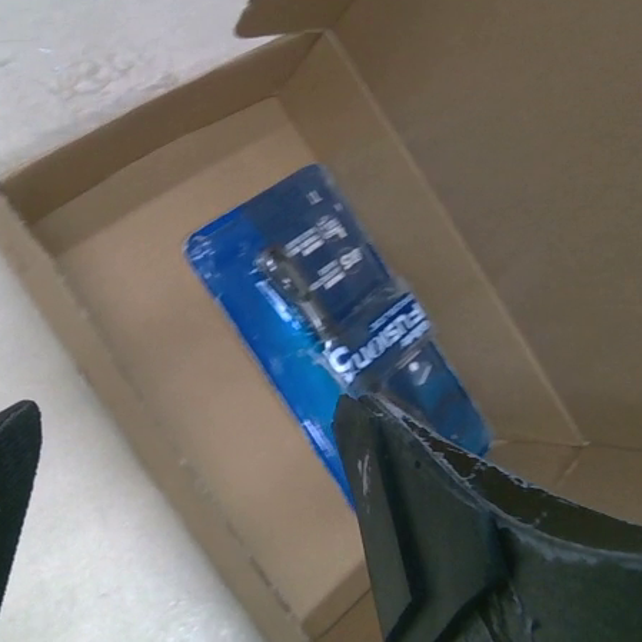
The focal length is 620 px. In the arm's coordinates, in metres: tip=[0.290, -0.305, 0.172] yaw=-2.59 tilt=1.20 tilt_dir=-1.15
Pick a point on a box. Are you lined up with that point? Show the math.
Box: at (559, 109)
Going straight down, the gripper lands at: (105, 459)
Error right in the picture ≈ 0.140 m
Error up in the picture ≈ 0.121 m
Picture right, in the arm's axes = (cos(yaw), sin(yaw)) = (cos(-2.59), sin(-2.59)) = (-0.852, -0.524)
Picture up, in the arm's axes = (-sin(yaw), cos(yaw)) = (0.524, -0.852)
Move = error right * picture right + error up * picture up = 0.140 * (-0.852, -0.524) + 0.121 * (0.524, -0.852) = (-0.056, -0.176) m
Target = tip + move = (0.290, -0.305) + (-0.056, -0.176) = (0.234, -0.481) m
Distance to move = sqrt((-0.056)^2 + (-0.176)^2) = 0.185 m
Lined up (within 0.02 m)? 0.185 >= 0.02, so no
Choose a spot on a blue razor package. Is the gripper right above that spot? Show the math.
Blue razor package: at (332, 321)
Going straight down, the gripper lands at: (105, 459)
Error right in the picture ≈ 0.116 m
Error up in the picture ≈ 0.076 m
Picture right, in the arm's axes = (cos(yaw), sin(yaw)) = (cos(-2.59), sin(-2.59)) = (-0.852, -0.524)
Picture up, in the arm's axes = (-sin(yaw), cos(yaw)) = (0.524, -0.852)
Move = error right * picture right + error up * picture up = 0.116 * (-0.852, -0.524) + 0.076 * (0.524, -0.852) = (-0.059, -0.126) m
Target = tip + move = (0.290, -0.305) + (-0.059, -0.126) = (0.231, -0.431) m
Distance to move = sqrt((-0.059)^2 + (-0.126)^2) = 0.139 m
Lined up (within 0.02 m)? 0.139 >= 0.02, so no
